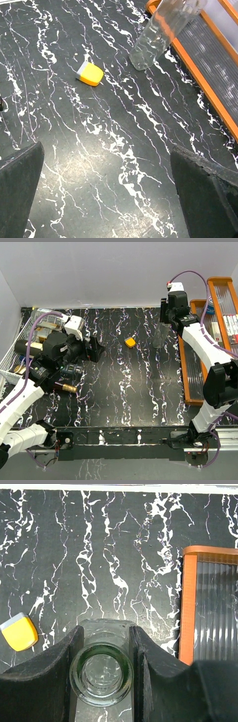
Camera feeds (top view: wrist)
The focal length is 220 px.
Q1. Is the small yellow block at (91, 74) small enough across to fit a 3 cm opening?
A1. No

